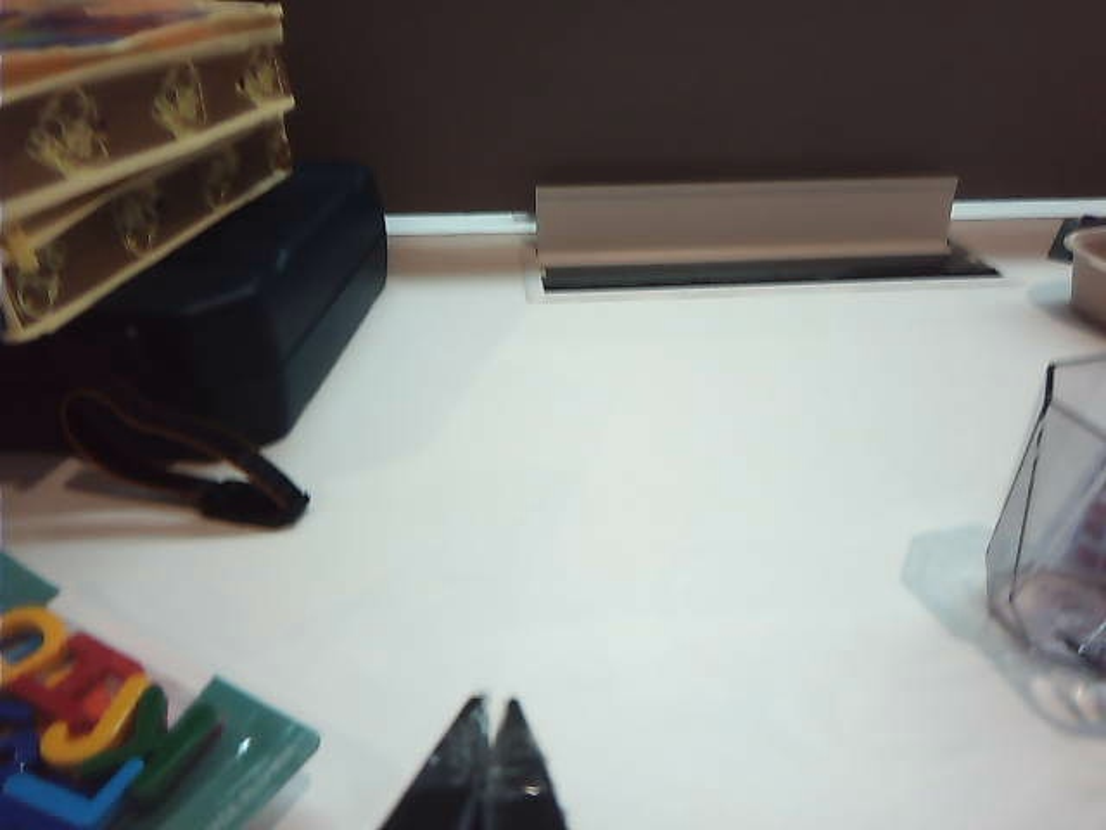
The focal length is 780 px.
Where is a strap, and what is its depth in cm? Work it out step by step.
Pixel: (109, 422)
Edges: (61, 404), (303, 512)
Size in the image = sqrt((303 - 61)**2 + (512 - 404)**2) = 265 px
True size ~ 12.1 cm
Depth = focal length * true size / size in the image = 780 * 12.1 / 265 = 35.6 cm
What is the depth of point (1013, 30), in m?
0.656
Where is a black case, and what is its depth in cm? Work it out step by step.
Pixel: (232, 329)
Edges: (158, 264), (265, 442)
Size in the image = sqrt((265 - 158)**2 + (442 - 264)**2) = 208 px
True size ~ 10.4 cm
Depth = focal length * true size / size in the image = 780 * 10.4 / 208 = 39.0 cm
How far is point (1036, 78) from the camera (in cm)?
68.0
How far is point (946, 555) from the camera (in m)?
0.357
